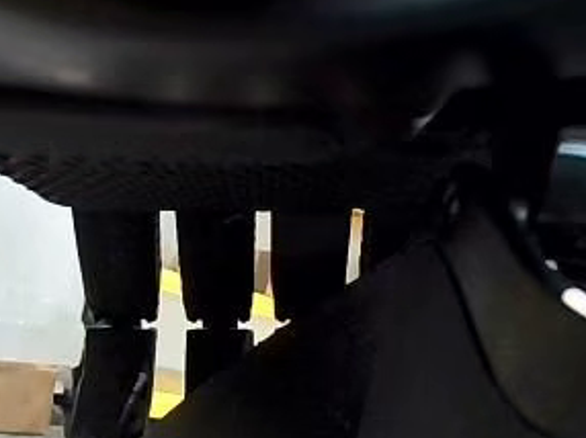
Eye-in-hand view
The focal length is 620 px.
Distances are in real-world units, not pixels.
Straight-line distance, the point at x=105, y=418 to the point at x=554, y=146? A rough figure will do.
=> Straight line: 0.11 m.
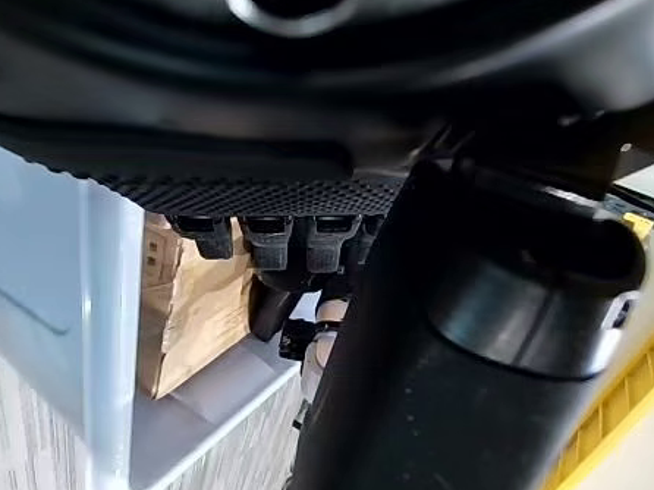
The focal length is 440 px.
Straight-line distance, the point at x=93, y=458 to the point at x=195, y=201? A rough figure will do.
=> Straight line: 0.31 m.
